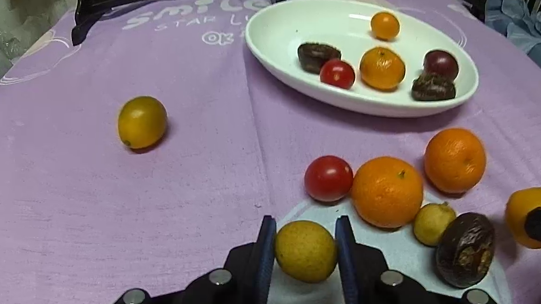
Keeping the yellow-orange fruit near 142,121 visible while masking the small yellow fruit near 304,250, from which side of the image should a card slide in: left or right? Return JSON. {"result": "right"}
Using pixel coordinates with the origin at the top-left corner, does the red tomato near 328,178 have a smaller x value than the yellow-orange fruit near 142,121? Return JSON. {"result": "no"}
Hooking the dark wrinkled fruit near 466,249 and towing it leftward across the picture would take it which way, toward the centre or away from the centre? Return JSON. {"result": "toward the centre"}
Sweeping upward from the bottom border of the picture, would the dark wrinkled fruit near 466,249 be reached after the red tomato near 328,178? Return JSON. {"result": "no"}
